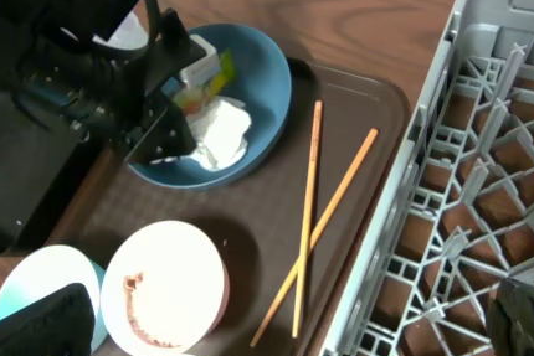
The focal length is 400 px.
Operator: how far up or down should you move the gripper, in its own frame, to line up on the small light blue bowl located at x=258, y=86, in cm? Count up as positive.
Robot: -3.5
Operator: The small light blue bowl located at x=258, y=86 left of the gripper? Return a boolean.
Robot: True
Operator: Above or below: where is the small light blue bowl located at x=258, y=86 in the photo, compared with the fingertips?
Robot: Above
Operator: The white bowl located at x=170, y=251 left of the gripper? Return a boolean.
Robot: True
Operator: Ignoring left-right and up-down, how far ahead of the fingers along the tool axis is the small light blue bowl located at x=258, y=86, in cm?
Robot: 39.2
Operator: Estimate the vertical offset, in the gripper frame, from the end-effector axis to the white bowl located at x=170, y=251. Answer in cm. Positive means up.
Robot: -17.0
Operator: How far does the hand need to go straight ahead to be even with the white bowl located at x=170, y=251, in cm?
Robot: 25.9
